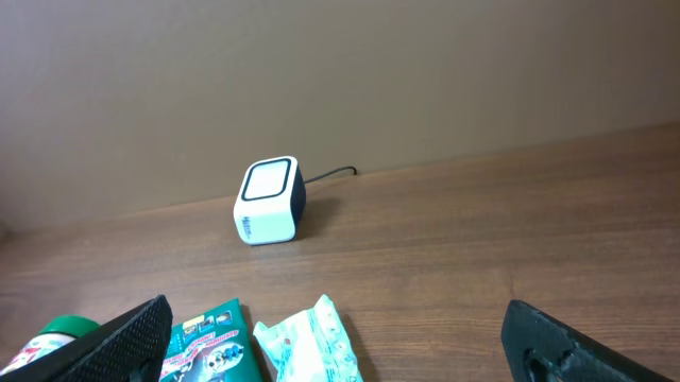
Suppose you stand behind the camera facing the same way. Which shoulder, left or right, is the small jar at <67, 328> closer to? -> Left
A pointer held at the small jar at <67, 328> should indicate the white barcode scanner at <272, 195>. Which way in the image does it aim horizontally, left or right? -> Right
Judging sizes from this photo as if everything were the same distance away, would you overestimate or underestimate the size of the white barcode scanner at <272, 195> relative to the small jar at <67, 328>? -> Underestimate
